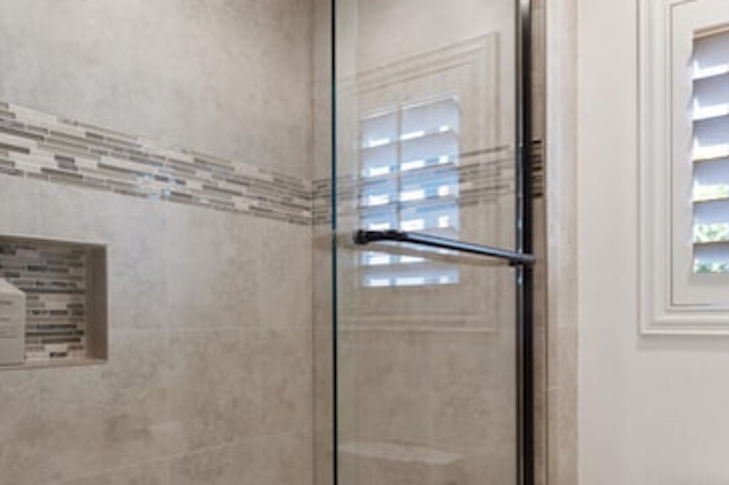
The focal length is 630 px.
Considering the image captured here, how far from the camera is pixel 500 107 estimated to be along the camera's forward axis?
160 centimetres

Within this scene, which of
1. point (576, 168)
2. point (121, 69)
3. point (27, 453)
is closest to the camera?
point (27, 453)

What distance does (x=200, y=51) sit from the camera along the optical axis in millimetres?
1681

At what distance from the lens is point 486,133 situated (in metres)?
1.54

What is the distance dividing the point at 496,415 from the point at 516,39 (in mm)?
952

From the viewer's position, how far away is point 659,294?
5.49ft

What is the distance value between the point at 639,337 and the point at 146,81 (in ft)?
4.67

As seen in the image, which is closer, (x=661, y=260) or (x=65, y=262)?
(x=65, y=262)

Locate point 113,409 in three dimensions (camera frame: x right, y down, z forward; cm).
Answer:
(-58, 39, 140)

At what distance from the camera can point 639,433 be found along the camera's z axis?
1.67 metres

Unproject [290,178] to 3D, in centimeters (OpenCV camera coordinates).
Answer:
(-20, -17, 176)

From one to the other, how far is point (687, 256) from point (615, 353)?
0.31 meters

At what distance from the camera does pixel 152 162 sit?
5.06 ft

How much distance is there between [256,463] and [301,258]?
582mm

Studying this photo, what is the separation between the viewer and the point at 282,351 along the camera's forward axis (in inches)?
66.1

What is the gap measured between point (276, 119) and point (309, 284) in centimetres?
50

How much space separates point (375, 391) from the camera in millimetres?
1144

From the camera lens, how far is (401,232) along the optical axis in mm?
1220

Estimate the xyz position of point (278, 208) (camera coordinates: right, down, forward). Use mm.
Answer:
(-242, -92, 1781)

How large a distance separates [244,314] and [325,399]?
0.66 meters

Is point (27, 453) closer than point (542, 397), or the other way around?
point (27, 453)

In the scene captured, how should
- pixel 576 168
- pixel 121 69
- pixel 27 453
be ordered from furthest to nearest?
pixel 576 168 > pixel 121 69 > pixel 27 453

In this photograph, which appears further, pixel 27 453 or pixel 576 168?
pixel 576 168
